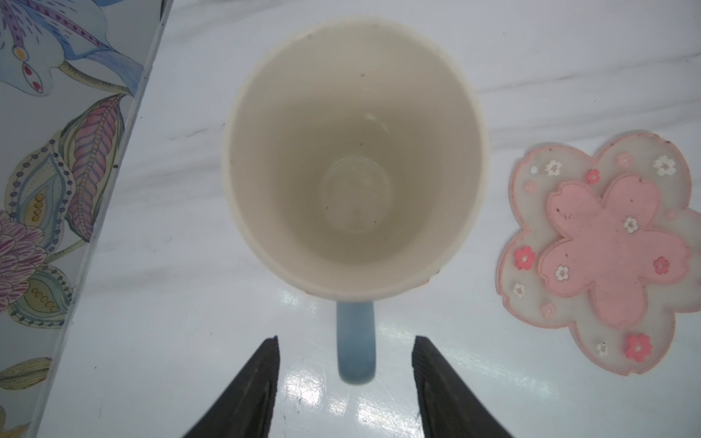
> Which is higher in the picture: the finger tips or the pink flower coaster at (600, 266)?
The pink flower coaster at (600, 266).
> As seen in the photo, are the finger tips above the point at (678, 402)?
Yes.
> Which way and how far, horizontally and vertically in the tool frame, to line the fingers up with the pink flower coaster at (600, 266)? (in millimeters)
Right: 175 millimeters, then down: 20 millimeters.
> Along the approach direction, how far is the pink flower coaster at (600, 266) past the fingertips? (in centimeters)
7.4 centimeters.
